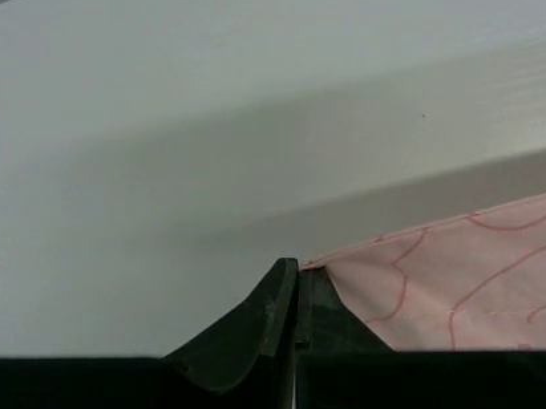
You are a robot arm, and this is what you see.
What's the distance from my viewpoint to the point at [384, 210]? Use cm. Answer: About 21.4 centimeters.
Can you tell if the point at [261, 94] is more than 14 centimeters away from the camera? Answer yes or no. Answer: Yes.
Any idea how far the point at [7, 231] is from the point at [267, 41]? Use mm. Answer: 168 millimeters
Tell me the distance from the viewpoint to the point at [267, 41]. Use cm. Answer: 22.8 centimeters or so.
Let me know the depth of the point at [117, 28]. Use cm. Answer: 25.3 centimeters, roughly.
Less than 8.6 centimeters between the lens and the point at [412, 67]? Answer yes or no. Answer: No.
